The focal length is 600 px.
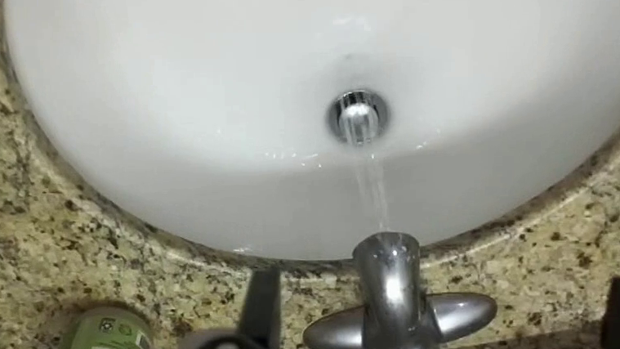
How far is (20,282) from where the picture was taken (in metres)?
0.464

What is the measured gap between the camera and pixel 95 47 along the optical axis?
377 millimetres

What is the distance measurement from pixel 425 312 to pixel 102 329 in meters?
0.248

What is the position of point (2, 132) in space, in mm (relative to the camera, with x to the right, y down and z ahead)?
(-195, -26, 394)

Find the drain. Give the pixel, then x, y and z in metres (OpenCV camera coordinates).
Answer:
(358, 118), at (0.032, -0.037, 0.404)

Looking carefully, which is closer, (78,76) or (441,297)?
(78,76)

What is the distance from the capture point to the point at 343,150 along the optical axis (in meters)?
0.423

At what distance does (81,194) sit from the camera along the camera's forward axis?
0.426m

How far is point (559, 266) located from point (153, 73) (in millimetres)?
337

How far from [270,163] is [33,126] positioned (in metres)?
0.156

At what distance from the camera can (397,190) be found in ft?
1.439

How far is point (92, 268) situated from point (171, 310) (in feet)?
0.231

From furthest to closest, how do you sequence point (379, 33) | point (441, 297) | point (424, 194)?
point (441, 297) → point (424, 194) → point (379, 33)

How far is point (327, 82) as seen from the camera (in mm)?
392

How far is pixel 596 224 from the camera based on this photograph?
1.460 feet

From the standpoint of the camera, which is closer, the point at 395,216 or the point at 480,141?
the point at 480,141

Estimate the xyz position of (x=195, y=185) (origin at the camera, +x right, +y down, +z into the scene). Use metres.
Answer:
(-0.083, 0.009, 0.442)

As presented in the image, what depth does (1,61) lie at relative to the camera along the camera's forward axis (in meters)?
0.369
